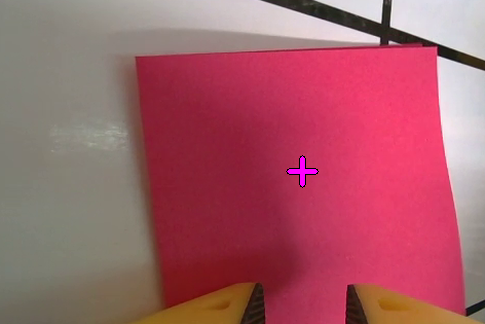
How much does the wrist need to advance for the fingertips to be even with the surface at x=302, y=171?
19 mm

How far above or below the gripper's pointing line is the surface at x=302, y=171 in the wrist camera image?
Up 24 mm

